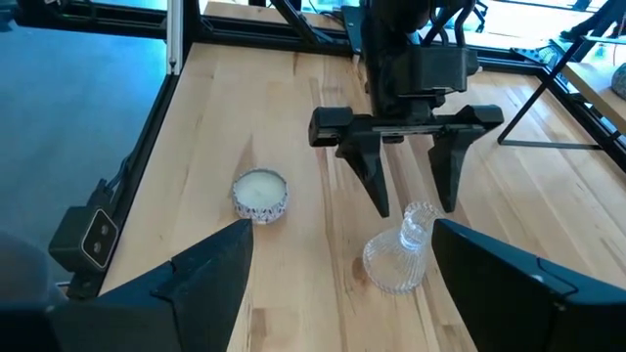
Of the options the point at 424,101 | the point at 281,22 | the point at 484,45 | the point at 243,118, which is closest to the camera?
the point at 424,101

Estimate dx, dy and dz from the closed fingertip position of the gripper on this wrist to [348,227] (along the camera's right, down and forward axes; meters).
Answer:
(0.025, 0.041, 0.264)

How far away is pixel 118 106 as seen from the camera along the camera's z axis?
1637 mm

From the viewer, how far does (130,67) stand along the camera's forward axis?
1859 mm

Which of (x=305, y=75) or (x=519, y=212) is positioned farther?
(x=305, y=75)

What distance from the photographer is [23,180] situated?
1.286m

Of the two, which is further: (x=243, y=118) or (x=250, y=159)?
(x=243, y=118)

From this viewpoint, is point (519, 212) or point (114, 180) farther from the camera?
point (519, 212)

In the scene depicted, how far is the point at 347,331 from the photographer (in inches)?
11.71

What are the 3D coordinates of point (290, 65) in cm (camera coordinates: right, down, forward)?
(-5.2, -20.5, 58.3)

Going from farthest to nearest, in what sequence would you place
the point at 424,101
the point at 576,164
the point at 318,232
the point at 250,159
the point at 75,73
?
the point at 75,73, the point at 576,164, the point at 250,159, the point at 318,232, the point at 424,101

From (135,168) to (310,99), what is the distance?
10.95 inches

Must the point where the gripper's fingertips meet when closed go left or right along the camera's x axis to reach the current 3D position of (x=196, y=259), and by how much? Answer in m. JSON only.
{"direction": "left", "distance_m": 0.039}

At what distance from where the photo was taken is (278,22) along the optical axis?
2.096 ft

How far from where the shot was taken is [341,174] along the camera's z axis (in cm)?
42.4

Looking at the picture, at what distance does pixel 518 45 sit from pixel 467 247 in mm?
849

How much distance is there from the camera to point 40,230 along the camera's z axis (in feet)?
3.817

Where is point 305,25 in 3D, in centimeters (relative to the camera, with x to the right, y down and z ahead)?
(-2.3, -27.8, 58.4)

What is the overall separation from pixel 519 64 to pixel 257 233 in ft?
2.216

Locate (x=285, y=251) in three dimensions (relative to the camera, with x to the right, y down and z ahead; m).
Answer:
(-0.036, 0.080, 0.341)

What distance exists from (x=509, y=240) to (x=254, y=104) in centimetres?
40.1

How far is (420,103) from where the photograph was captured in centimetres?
28.1

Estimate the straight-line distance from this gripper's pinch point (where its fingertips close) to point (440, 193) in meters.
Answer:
0.225

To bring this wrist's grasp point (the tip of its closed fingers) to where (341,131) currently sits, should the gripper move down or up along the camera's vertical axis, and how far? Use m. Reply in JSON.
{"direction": "up", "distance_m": 0.058}

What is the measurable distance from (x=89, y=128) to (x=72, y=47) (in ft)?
2.610

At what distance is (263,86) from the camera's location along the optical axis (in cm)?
52.7

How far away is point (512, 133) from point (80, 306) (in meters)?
0.624
